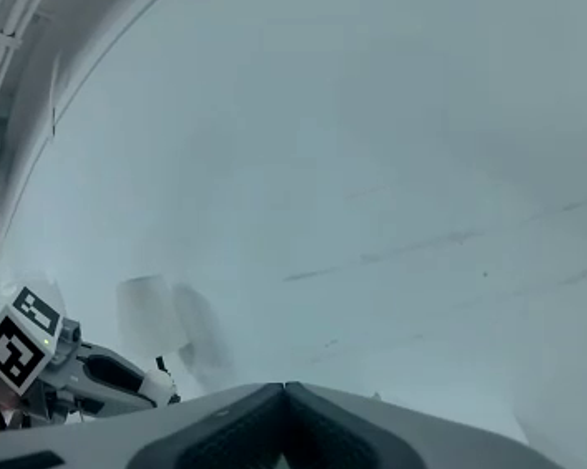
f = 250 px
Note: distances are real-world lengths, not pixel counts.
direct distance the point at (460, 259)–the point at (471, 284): 4.3 cm
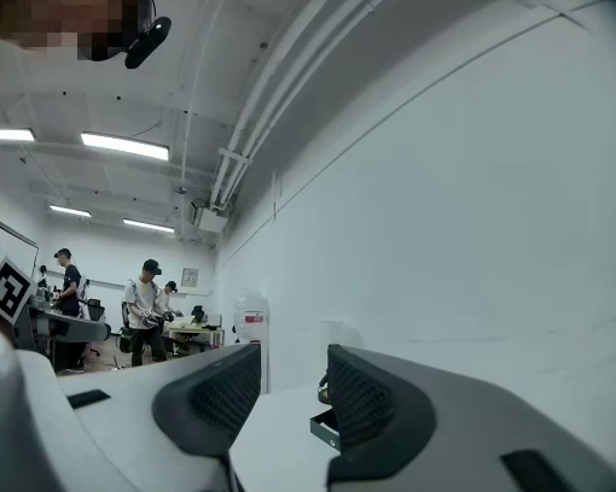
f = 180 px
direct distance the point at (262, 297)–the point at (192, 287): 494.7 cm
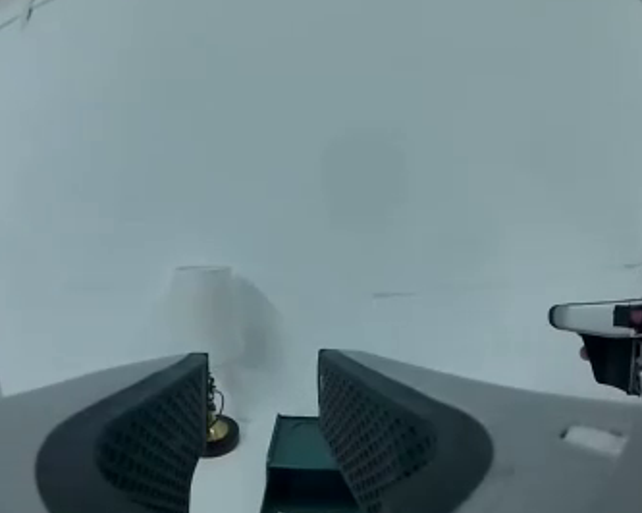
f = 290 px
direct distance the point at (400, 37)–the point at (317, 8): 23.2 cm
